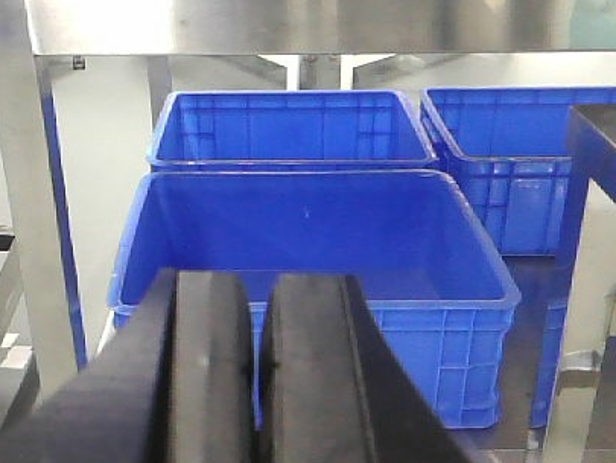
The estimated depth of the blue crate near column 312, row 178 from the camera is 102.4 cm.
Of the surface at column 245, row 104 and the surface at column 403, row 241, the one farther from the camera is the surface at column 245, row 104.
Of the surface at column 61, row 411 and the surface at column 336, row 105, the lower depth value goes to the surface at column 61, row 411.
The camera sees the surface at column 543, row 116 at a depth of 140.0 cm.
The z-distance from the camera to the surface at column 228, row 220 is 103.3 cm.
